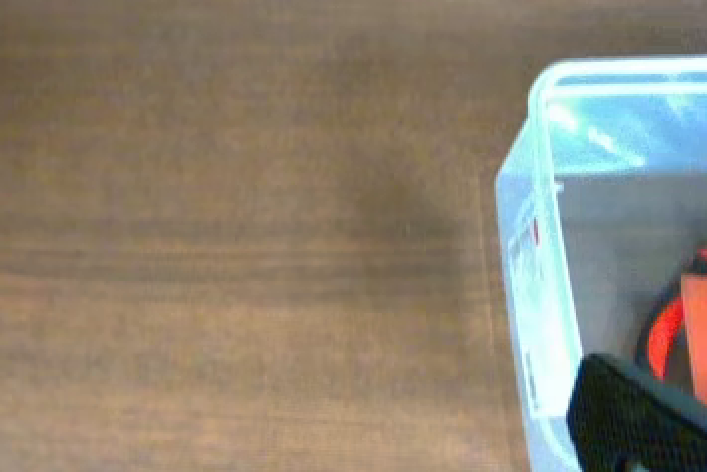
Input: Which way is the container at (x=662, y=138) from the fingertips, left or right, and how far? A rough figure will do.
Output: For the container at (x=662, y=138): 20 cm to the right.
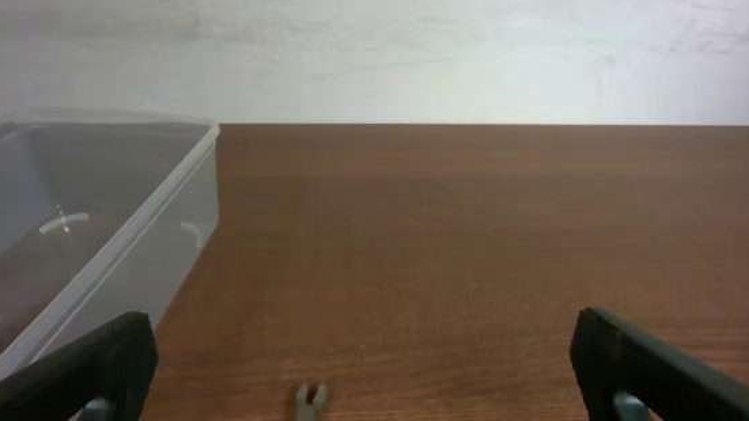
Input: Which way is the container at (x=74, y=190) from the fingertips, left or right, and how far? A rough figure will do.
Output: For the container at (x=74, y=190): 28 cm to the left.
